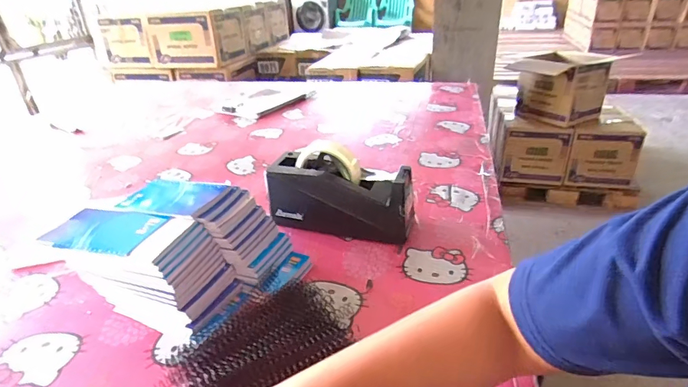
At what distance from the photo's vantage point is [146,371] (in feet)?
1.349

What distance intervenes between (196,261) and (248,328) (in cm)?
10.2

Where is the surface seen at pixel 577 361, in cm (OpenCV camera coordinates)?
(16.2, 11.6, 29.2)

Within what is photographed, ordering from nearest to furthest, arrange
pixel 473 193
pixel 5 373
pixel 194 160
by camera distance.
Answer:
1. pixel 5 373
2. pixel 473 193
3. pixel 194 160

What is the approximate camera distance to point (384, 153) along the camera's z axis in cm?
84.9

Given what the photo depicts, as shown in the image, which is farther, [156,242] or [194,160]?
[194,160]

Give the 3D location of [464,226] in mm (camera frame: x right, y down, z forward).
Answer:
(175, 48, 614)

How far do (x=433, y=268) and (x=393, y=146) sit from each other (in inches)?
15.68

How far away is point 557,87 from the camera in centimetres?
195.5

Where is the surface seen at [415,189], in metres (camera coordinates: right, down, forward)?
(0.122, -0.008, 0.718)

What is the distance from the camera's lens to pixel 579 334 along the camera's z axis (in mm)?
276

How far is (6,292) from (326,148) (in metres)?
0.435

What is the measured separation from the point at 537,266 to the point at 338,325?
0.211 meters

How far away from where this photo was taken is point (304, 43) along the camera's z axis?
2.604 metres

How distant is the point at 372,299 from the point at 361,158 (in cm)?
38.5

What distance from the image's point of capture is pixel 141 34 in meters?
2.304

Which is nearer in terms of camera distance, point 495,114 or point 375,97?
point 375,97

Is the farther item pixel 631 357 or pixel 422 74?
pixel 422 74

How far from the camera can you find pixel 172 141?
958 mm

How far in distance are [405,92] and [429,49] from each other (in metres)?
1.638

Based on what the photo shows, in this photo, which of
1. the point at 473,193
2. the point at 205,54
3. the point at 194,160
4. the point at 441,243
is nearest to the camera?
the point at 441,243

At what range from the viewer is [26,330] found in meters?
0.466

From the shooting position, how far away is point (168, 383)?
390 millimetres
